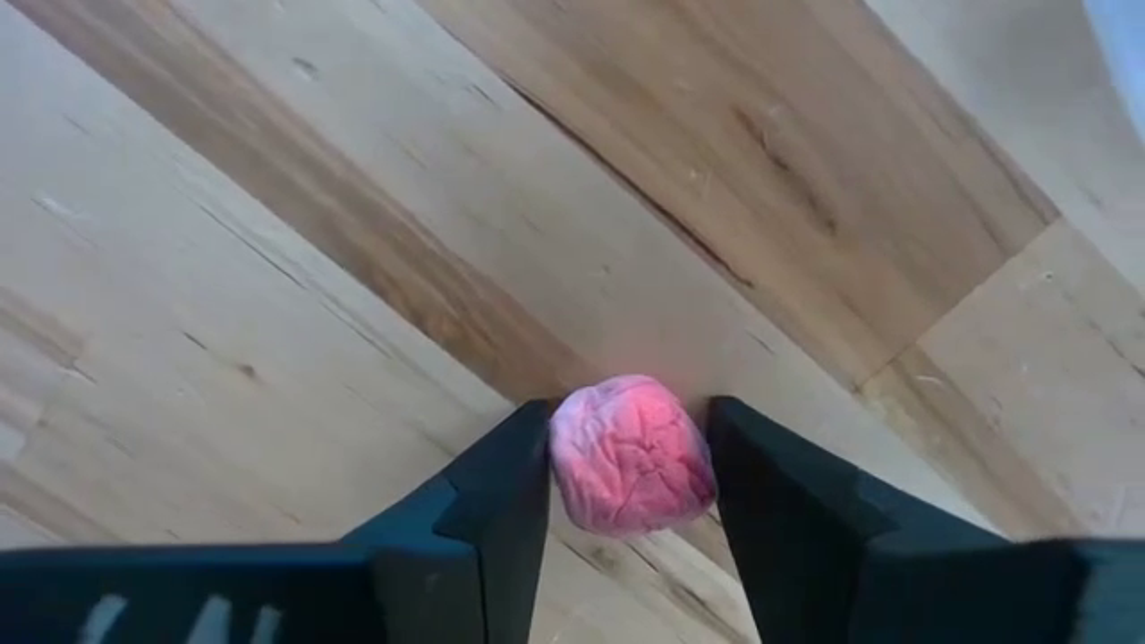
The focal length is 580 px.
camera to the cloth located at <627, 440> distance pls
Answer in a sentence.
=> Relative to the camera, the cloth located at <627, 440> sits at a depth of 9 centimetres.
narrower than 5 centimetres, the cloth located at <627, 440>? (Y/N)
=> Y.
